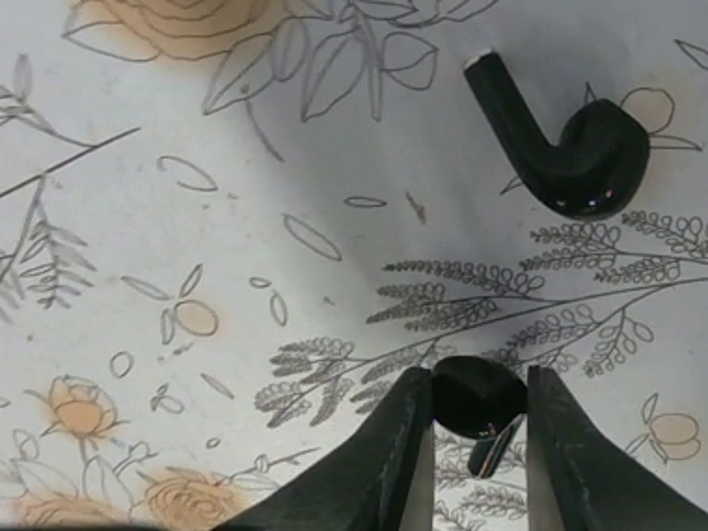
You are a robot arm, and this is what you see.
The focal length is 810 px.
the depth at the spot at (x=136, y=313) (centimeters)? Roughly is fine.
17
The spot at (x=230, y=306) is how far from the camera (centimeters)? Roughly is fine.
17
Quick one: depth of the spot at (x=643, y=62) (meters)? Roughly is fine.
0.12
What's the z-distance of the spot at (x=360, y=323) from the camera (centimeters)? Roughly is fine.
16
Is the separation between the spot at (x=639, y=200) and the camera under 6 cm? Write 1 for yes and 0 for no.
0
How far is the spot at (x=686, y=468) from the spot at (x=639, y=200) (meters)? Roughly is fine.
0.07
